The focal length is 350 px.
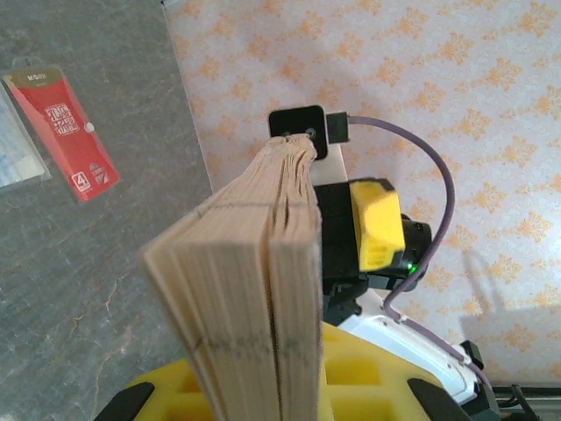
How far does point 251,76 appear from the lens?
0.77m

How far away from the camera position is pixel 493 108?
2.049ft

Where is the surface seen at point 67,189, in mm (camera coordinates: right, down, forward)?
(-261, -28, 426)

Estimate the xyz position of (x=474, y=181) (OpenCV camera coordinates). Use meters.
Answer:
(0.379, -0.058, 0.654)

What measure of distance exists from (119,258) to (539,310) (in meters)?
0.76

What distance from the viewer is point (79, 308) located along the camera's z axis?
0.41m

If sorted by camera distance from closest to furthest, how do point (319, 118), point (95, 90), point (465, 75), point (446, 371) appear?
point (319, 118) < point (446, 371) < point (95, 90) < point (465, 75)

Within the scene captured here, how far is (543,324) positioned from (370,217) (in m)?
0.70

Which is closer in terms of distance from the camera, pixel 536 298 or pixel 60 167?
pixel 60 167

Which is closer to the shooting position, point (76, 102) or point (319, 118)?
point (319, 118)

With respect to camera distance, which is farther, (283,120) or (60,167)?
(60,167)

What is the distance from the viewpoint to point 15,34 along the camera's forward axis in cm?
40.7

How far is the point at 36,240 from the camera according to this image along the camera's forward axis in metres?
0.38

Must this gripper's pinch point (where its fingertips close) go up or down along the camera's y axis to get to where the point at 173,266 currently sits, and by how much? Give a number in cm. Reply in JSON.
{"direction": "up", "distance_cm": 2.7}

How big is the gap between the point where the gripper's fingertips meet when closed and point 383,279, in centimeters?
26.0

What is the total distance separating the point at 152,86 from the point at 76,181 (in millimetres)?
274

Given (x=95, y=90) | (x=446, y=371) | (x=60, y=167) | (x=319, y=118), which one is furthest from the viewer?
(x=95, y=90)

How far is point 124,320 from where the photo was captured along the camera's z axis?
46.4 centimetres

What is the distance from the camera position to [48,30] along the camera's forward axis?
450 millimetres

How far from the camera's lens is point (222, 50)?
0.78 metres

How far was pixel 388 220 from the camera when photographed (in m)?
0.19

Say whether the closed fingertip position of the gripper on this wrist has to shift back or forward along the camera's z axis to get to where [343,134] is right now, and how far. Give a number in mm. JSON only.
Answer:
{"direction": "forward", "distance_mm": 155}

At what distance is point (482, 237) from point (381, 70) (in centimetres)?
38.1

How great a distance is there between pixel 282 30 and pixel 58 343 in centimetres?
68.2

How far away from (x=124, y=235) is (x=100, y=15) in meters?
0.36

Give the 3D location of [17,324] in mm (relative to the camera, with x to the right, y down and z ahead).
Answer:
(-260, 114, 344)

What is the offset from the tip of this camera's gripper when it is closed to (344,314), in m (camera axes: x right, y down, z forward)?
(0.068, 0.070, 0.257)
